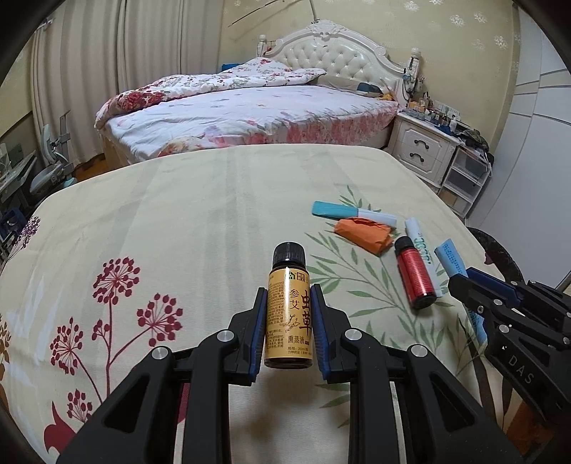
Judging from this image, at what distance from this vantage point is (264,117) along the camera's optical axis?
55.0 centimetres

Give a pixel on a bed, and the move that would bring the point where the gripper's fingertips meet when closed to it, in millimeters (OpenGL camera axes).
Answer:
[246,114], offset (-122, 399, -422)

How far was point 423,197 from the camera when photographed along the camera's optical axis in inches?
11.11

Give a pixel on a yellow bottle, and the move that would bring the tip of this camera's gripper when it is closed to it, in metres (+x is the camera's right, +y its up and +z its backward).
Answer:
[288,314], offset (0.000, 0.000, 0.033)

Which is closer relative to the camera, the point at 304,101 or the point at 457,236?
the point at 457,236

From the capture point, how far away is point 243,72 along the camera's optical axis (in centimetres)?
161.9

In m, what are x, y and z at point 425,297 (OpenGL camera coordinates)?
(0.108, -0.045, -0.145)

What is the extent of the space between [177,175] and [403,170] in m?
0.371

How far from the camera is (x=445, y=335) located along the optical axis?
0.138m

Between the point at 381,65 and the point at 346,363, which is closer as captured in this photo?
the point at 346,363

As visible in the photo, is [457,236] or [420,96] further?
[420,96]

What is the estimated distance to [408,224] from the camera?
21.6 cm

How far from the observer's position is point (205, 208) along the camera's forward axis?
226 mm

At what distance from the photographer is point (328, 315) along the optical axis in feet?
0.289

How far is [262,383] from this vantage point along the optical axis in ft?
0.376

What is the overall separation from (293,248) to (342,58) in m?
2.292

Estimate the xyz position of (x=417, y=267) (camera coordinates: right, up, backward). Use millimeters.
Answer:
(111, -24, -164)

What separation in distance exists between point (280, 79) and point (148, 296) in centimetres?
164.8

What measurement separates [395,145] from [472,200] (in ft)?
2.548
